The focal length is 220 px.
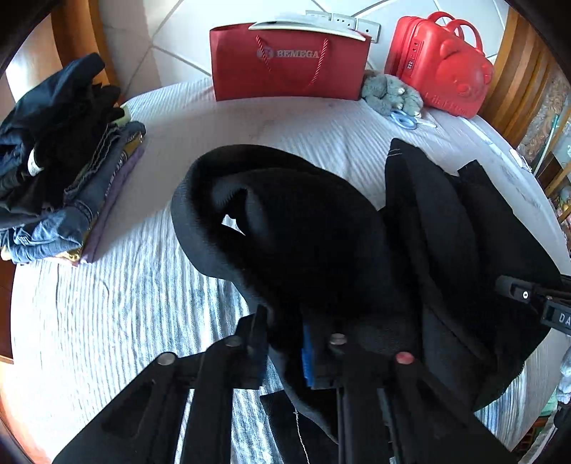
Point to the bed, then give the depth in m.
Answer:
(117, 307), 0.167 m

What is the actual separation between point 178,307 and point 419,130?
18.62 inches

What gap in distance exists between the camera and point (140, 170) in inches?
9.90

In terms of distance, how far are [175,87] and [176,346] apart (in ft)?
1.869

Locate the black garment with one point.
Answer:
(321, 228)

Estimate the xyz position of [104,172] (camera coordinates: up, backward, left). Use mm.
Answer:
(84, -187, 213)

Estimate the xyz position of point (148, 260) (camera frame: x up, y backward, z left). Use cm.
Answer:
(-1.8, -19.1, 13.5)

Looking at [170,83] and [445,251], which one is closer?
[445,251]

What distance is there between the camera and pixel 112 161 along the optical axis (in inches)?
7.86

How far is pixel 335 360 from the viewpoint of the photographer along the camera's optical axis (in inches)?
2.76

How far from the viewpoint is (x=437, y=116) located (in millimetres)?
373

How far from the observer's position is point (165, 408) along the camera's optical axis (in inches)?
1.78

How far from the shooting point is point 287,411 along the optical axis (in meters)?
0.130

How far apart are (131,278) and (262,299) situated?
160 millimetres

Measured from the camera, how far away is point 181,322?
0.165 m

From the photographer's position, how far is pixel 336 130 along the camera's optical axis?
0.293 meters

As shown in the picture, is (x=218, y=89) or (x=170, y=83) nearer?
(x=218, y=89)

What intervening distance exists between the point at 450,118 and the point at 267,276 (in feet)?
2.090

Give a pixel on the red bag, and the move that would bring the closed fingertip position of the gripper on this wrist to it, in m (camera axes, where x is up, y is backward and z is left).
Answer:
(289, 67), offset (0.329, -0.152, -0.010)

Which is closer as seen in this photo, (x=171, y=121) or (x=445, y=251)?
(x=445, y=251)
